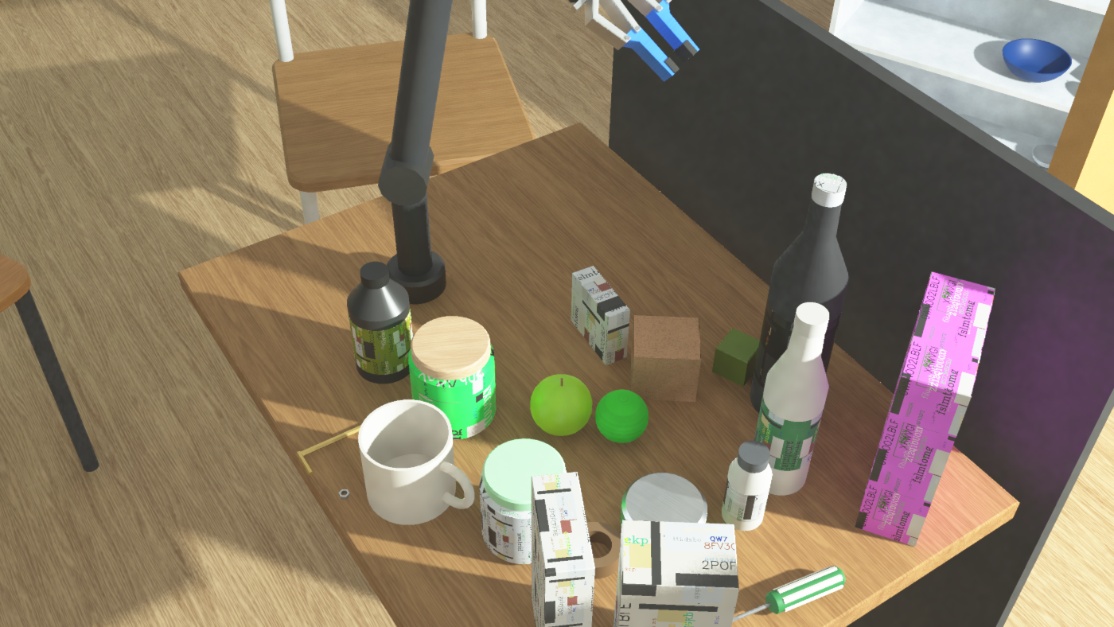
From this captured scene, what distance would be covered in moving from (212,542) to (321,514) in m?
0.188

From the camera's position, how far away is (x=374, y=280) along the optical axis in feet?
4.106

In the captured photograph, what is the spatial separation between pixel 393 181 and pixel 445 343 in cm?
20.1

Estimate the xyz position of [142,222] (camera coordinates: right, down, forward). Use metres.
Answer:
(-0.923, -0.203, 2.653)

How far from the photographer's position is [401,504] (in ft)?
3.846

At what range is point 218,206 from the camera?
2.697 metres

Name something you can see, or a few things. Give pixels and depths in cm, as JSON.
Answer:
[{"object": "bottle", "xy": [747, 487], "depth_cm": 114.9}]

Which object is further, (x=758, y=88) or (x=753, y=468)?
(x=758, y=88)

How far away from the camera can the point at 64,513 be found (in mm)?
2077

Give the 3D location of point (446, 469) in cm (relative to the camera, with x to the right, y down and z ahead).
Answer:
(-10.7, 15.1, 115.4)

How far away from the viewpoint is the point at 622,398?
4.090 ft

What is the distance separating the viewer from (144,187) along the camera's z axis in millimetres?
2744

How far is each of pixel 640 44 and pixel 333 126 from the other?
1.060 m

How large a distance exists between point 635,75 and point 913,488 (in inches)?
29.77

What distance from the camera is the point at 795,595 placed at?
1117mm

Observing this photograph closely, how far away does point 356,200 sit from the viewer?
2.717 m

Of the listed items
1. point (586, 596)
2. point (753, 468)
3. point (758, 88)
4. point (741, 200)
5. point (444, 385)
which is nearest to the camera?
point (586, 596)

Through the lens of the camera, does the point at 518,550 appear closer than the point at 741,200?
Yes
